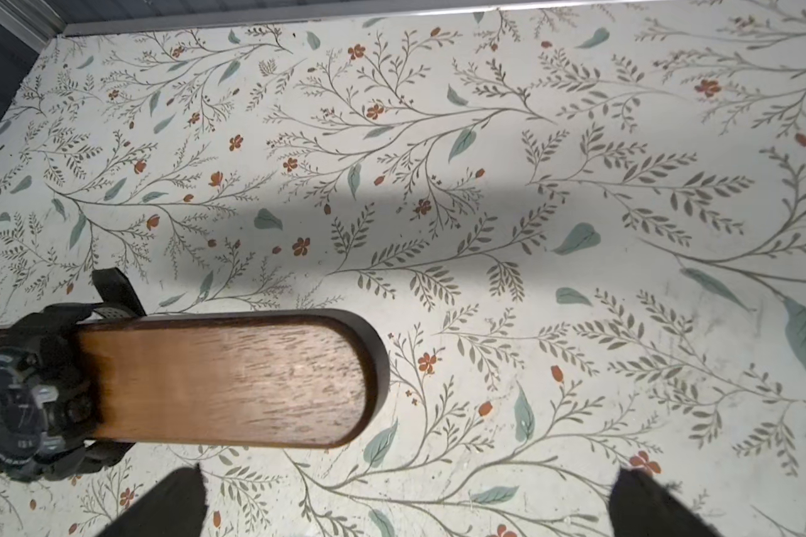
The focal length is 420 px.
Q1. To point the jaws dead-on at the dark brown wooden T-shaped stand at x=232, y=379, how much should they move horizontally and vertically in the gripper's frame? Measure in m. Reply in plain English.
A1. The sideways and vertical offset from the gripper's axis to the dark brown wooden T-shaped stand at x=232, y=379 is 0.068m to the left and 0.021m down.

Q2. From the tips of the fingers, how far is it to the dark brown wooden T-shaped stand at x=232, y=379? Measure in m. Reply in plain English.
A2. From the fingertips, the distance to the dark brown wooden T-shaped stand at x=232, y=379 comes to 0.092m.

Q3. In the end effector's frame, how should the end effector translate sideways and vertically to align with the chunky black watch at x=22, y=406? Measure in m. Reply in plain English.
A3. Aligning the claw with the chunky black watch at x=22, y=406 in the tool frame takes 0.155m to the left and 0.038m down.

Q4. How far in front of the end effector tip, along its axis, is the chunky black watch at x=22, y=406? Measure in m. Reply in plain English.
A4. Measured along the approach axis, the fingertips are short of the chunky black watch at x=22, y=406 by 0.061m.

